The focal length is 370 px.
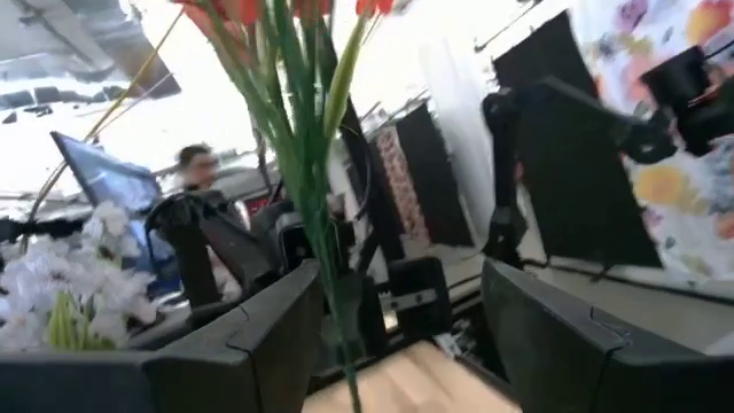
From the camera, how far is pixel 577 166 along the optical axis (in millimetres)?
2421

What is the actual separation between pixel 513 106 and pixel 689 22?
1553 mm

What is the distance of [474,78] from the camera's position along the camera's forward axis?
13.144ft

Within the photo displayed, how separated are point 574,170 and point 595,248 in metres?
0.562

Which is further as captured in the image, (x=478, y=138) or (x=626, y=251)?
(x=478, y=138)

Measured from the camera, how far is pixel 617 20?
1.890 meters

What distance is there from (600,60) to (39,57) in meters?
4.103

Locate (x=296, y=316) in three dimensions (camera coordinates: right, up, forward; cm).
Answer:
(-1.6, -2.3, 7.9)

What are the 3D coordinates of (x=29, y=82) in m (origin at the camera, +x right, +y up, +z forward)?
(-2.848, 1.070, 3.074)

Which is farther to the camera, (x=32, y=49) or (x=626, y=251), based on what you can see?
(x=32, y=49)

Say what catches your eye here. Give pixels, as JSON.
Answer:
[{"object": "stems", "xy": [315, 218]}]

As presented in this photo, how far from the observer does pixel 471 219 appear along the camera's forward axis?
177.18 inches

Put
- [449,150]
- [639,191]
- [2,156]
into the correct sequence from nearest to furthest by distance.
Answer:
[639,191]
[2,156]
[449,150]

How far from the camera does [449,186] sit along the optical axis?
4.495 m

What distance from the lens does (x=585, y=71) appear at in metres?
2.115

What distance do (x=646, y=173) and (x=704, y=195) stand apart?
28.1cm

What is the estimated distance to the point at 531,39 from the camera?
8.003 feet

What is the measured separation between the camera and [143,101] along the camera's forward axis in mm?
3634
